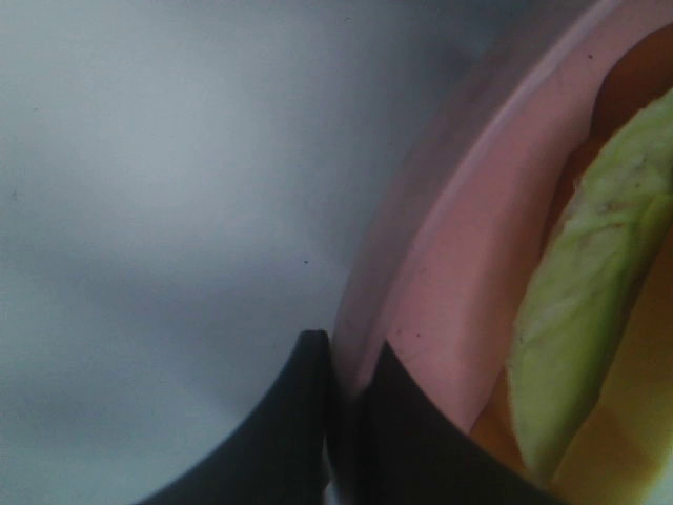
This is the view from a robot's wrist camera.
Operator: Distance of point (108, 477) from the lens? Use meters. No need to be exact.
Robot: 0.23 m.
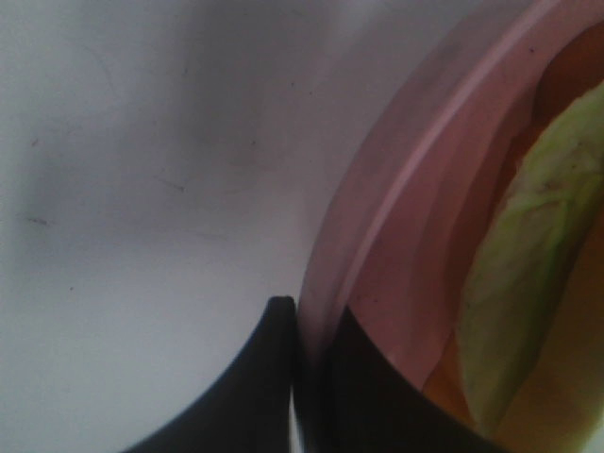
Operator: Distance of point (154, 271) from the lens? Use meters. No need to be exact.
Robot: 0.17 m.
